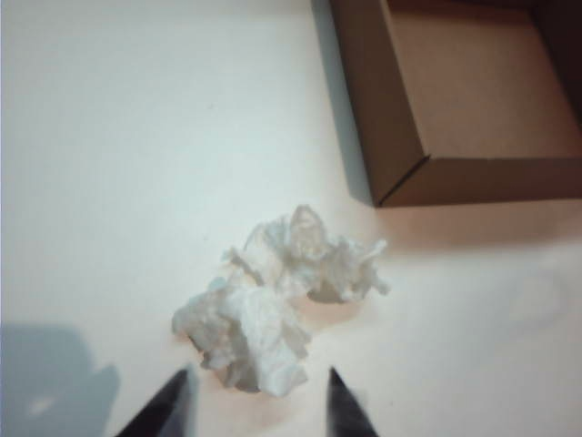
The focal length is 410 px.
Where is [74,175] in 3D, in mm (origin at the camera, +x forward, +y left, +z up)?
(223, 120, 24)

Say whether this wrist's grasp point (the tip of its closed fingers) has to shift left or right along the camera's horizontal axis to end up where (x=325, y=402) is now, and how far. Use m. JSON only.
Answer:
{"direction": "right", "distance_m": 0.023}

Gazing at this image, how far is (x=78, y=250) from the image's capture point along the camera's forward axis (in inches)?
8.27

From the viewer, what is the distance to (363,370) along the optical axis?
225mm

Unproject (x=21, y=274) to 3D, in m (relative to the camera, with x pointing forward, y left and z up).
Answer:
(0.200, 0.134, -0.026)

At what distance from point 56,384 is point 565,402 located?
280 mm

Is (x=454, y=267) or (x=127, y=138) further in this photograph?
(x=454, y=267)

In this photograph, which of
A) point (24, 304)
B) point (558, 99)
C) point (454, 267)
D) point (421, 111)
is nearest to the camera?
point (24, 304)

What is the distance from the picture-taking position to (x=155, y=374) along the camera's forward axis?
0.199m

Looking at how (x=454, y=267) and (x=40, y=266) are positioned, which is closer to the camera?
(x=40, y=266)

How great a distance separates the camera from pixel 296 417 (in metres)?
0.208

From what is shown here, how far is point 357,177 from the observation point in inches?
10.57

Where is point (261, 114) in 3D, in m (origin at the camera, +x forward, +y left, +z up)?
(0.267, 0.024, 0.068)

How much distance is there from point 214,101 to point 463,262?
0.620ft

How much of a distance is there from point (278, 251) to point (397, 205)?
86mm

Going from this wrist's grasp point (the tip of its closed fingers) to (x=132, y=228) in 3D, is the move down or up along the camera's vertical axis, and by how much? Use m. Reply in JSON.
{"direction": "up", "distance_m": 0.033}

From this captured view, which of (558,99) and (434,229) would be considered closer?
(434,229)

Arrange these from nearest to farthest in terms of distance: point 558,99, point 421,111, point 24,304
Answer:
point 24,304
point 421,111
point 558,99

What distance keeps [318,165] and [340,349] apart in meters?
0.113

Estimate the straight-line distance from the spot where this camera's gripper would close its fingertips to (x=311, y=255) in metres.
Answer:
0.124

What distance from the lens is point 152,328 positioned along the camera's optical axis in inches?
8.12

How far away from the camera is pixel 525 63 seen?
0.348 metres

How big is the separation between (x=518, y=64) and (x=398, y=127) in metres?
0.191

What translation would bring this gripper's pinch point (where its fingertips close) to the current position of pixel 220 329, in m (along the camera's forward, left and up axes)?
(0.096, 0.027, -0.013)

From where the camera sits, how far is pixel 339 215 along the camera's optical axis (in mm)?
255

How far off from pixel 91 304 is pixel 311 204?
0.131m

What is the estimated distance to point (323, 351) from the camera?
223 mm
